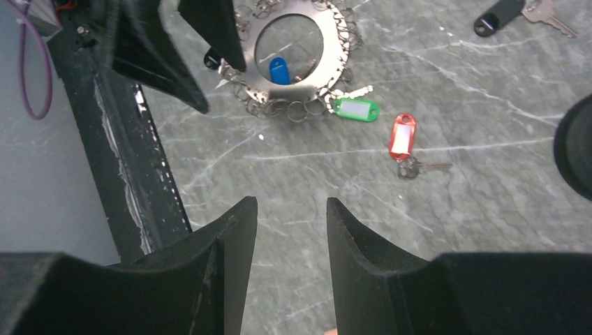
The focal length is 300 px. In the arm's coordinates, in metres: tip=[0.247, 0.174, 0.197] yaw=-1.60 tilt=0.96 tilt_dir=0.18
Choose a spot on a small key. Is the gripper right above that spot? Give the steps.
Small key: at (412, 167)
Going straight down, the gripper lands at: (346, 192)
Gap right in the image ≈ 0.069 m
Gap up in the image ≈ 0.026 m
Image right, in the arm's axes = (cos(yaw), sin(yaw)) = (cos(-1.60), sin(-1.60)) = (-0.029, -1.000)
Image up, in the arm's axes = (-sin(yaw), cos(yaw)) = (1.000, -0.029)
Move = gap right × image right + gap up × image up = 0.069 × (-0.029, -1.000) + 0.026 × (1.000, -0.029) = (0.024, -0.070) m
Target = tip + move = (0.247, 0.174) + (0.024, -0.070) = (0.271, 0.104) m
Length of the move = √(0.024² + (-0.070)²) = 0.074 m
Lined up (within 0.02 m)? 0.074 ≥ 0.02, so no
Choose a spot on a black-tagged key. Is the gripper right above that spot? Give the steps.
Black-tagged key: at (496, 19)
Going straight down, the gripper lands at: (346, 192)
Gap right in the image ≈ 0.151 m
Gap up in the image ≈ 0.171 m
Image right, in the arm's axes = (cos(yaw), sin(yaw)) = (cos(-1.60), sin(-1.60)) = (-0.029, -1.000)
Image up, in the arm's axes = (-sin(yaw), cos(yaw)) = (1.000, -0.029)
Move = gap right × image right + gap up × image up = 0.151 × (-0.029, -1.000) + 0.171 × (1.000, -0.029) = (0.167, -0.156) m
Target = tip + move = (0.247, 0.174) + (0.167, -0.156) = (0.414, 0.018) m
Length of the move = √(0.167² + (-0.156)²) = 0.229 m
Lined up (within 0.02 m)? 0.229 ≥ 0.02, so no
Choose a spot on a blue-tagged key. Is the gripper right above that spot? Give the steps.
Blue-tagged key: at (278, 68)
Going straight down, the gripper lands at: (346, 192)
Gap right in the image ≈ -0.076 m
Gap up in the image ≈ 0.144 m
Image right, in the arm's axes = (cos(yaw), sin(yaw)) = (cos(-1.60), sin(-1.60)) = (-0.029, -1.000)
Image up, in the arm's axes = (-sin(yaw), cos(yaw)) = (1.000, -0.029)
Move = gap right × image right + gap up × image up = -0.076 × (-0.029, -1.000) + 0.144 × (1.000, -0.029) = (0.146, 0.072) m
Target = tip + move = (0.247, 0.174) + (0.146, 0.072) = (0.393, 0.246) m
Length of the move = √(0.146² + 0.072²) = 0.163 m
Lined up (within 0.02 m)? 0.163 ≥ 0.02, so no
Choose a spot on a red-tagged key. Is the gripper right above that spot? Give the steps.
Red-tagged key: at (403, 127)
Going straight down, the gripper lands at: (346, 192)
Gap right in the image ≈ 0.062 m
Gap up in the image ≈ 0.068 m
Image right, in the arm's axes = (cos(yaw), sin(yaw)) = (cos(-1.60), sin(-1.60)) = (-0.029, -1.000)
Image up, in the arm's axes = (-sin(yaw), cos(yaw)) = (1.000, -0.029)
Move = gap right × image right + gap up × image up = 0.062 × (-0.029, -1.000) + 0.068 × (1.000, -0.029) = (0.066, -0.064) m
Target = tip + move = (0.247, 0.174) + (0.066, -0.064) = (0.313, 0.110) m
Length of the move = √(0.066² + (-0.064)²) = 0.092 m
Lined up (within 0.02 m)? 0.092 ≥ 0.02, so no
